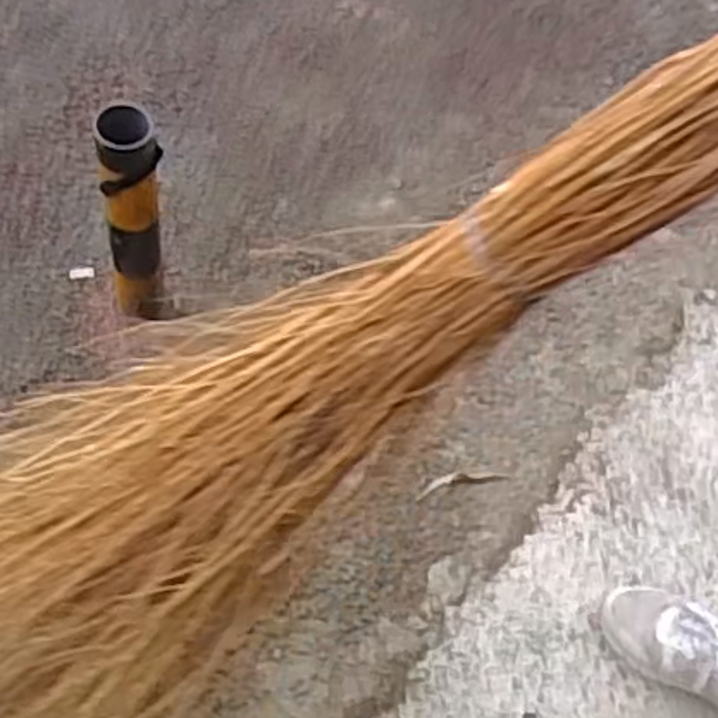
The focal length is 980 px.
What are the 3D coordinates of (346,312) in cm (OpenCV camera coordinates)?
(-0.8, -2.7, 57.4)

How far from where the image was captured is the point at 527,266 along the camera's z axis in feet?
1.683

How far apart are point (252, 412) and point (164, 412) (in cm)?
7.7

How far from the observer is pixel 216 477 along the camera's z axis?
624 mm

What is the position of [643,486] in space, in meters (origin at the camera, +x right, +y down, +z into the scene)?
(0.343, 0.156, 1.235)

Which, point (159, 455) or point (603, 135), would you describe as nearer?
point (603, 135)

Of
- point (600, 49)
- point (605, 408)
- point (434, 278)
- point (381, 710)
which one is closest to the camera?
point (434, 278)

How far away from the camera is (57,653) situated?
0.676 metres

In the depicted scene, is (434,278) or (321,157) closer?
(434,278)

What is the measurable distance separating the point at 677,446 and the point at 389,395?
79.7 cm

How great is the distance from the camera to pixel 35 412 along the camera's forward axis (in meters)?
0.742

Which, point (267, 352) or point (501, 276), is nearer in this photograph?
point (501, 276)

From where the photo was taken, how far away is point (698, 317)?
1369mm

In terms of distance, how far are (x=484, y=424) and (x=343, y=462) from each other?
2.134 ft

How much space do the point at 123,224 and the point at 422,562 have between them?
0.514 meters

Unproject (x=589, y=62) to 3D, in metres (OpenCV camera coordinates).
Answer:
(0.337, -0.437, 1.496)

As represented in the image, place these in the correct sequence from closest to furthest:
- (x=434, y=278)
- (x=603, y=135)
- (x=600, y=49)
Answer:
1. (x=603, y=135)
2. (x=434, y=278)
3. (x=600, y=49)

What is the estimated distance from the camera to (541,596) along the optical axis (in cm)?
114.7

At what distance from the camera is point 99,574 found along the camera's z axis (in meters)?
0.655

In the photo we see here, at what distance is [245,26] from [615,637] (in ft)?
3.320

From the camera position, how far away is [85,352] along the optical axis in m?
1.171

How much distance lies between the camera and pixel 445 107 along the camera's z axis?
1.474 metres

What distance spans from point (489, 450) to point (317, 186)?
0.438 meters
